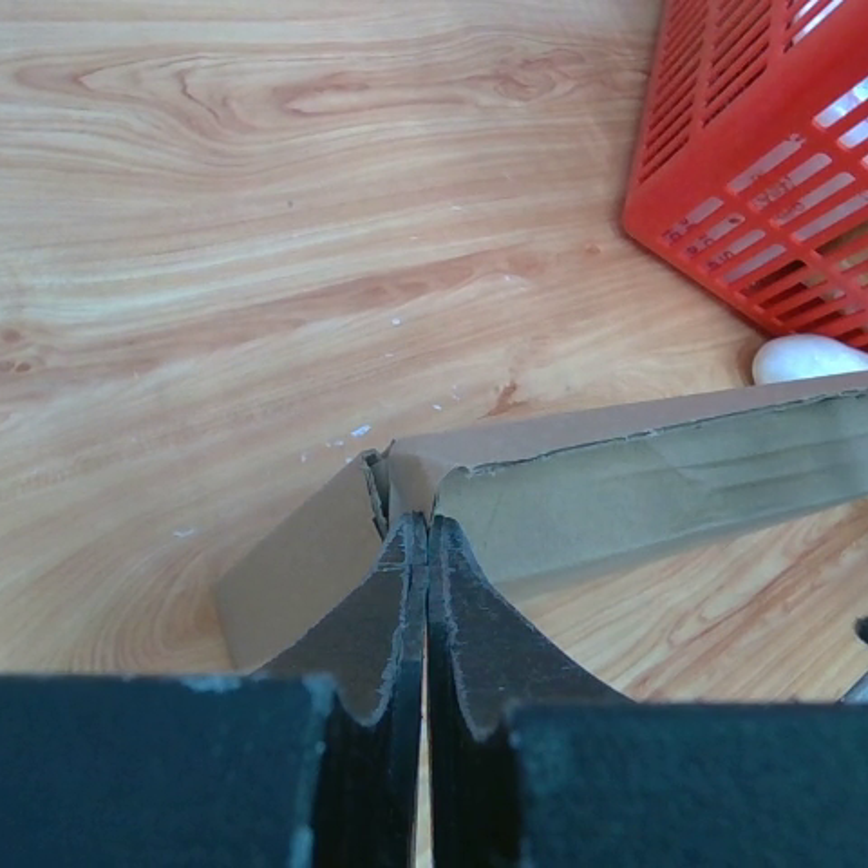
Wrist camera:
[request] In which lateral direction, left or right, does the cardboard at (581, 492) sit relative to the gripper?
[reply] right
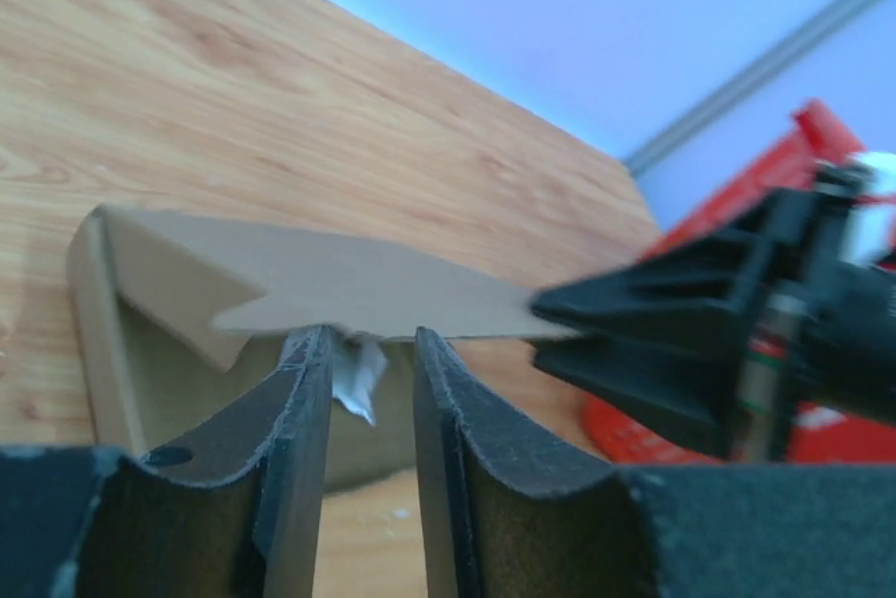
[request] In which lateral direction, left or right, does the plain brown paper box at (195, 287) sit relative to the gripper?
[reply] left
